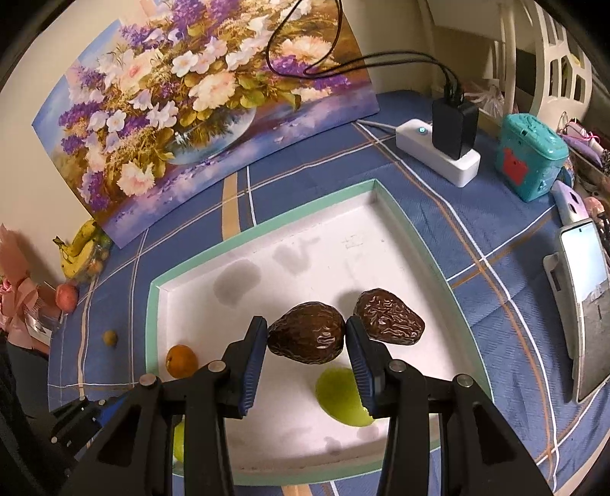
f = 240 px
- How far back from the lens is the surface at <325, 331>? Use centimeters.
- Roughly 11.1 cm from the viewpoint.
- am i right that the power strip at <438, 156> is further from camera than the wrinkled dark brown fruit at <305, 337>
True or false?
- true
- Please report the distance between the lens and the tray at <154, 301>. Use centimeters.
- Roughly 24.4 cm from the viewpoint.
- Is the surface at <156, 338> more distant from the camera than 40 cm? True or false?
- false
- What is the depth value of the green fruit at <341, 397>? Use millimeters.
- The green fruit at <341, 397> sits about 129 mm away.
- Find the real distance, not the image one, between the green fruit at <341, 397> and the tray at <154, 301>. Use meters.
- roughly 0.241 m
